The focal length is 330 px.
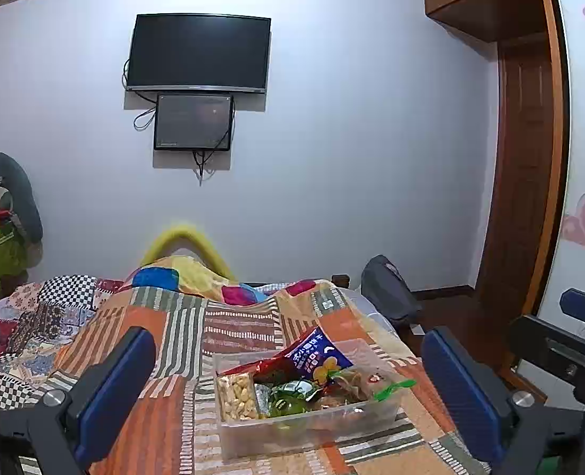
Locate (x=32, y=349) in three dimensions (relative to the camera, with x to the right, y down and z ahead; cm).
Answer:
(-74.1, 32.0, 66.6)

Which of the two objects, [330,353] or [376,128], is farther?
[376,128]

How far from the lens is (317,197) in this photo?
72.31 inches

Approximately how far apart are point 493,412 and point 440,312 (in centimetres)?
228.6

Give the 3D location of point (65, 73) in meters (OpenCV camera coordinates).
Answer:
(-1.235, -0.895, 1.285)

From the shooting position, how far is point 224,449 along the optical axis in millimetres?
344

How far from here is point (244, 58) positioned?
148.2 cm

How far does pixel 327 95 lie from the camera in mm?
1703

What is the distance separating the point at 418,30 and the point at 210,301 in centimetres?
206.1

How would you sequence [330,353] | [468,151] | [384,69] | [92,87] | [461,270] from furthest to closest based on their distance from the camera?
[461,270], [468,151], [384,69], [92,87], [330,353]

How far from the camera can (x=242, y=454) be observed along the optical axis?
13.91 inches

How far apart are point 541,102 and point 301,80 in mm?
1603

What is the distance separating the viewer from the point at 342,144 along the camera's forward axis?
1.795 metres

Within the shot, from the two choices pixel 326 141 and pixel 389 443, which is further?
pixel 326 141

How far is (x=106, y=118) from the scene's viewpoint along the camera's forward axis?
1427mm

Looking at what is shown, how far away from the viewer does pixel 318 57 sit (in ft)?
5.358

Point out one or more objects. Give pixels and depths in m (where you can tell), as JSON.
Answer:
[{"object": "blue packet", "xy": [316, 355], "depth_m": 0.459}, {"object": "clear bin", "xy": [308, 424]}]

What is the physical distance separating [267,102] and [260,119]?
0.103m
